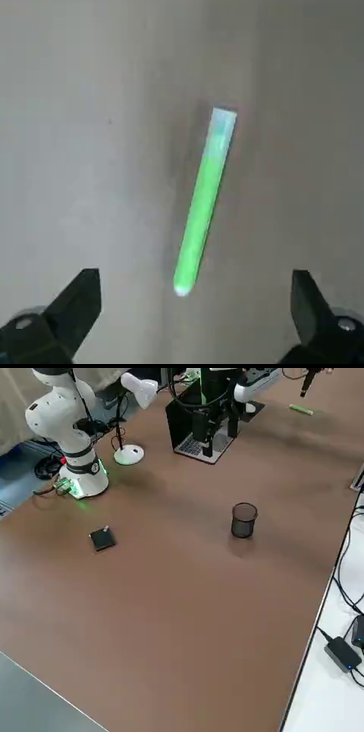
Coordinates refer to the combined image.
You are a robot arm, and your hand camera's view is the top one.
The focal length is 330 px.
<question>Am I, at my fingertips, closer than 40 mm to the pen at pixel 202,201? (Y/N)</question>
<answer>N.</answer>
